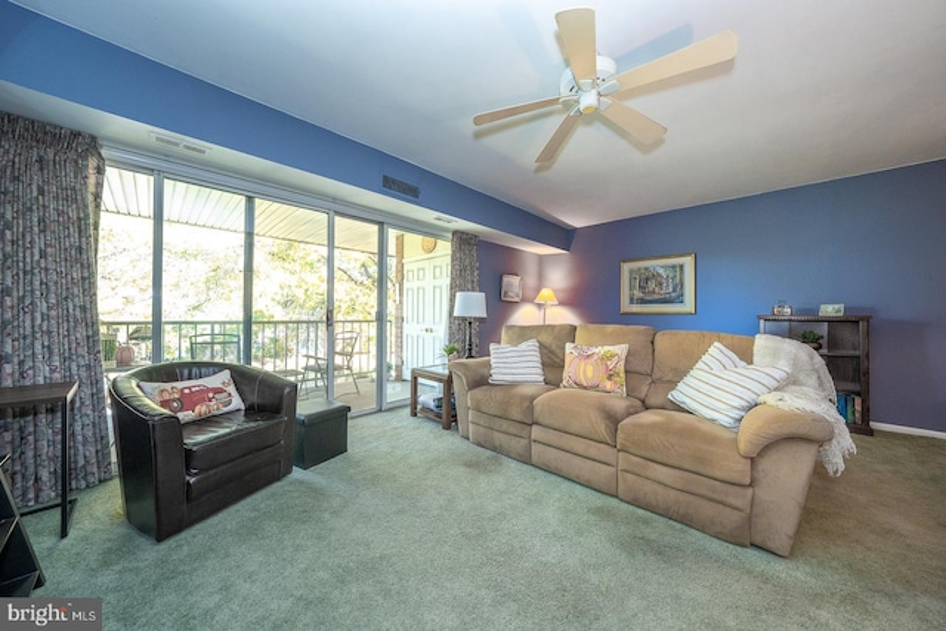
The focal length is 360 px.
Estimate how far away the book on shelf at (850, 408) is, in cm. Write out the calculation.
Edge pixels: (849, 393), (849, 424)
Real size ≈ 30.3 cm
Size in pixels = 424 − 393 = 31 px
Distance from the camera = focal length × real size ÷ size in pixels = 360 × 30.3 ÷ 31 = 351.9 cm
